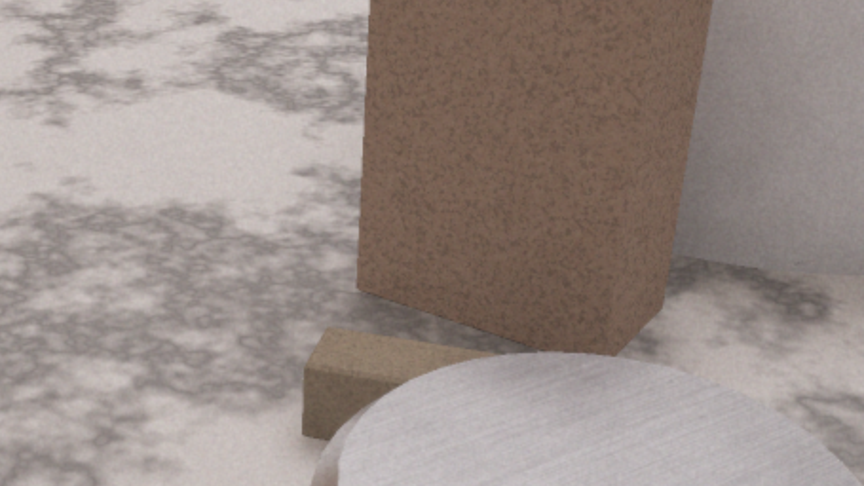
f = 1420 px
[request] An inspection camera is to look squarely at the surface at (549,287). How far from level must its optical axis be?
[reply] roughly 0 degrees
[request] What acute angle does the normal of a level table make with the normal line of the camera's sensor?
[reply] roughly 65 degrees
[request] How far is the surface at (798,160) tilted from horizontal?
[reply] roughly 80 degrees
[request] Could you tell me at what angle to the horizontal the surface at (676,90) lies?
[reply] roughly 90 degrees
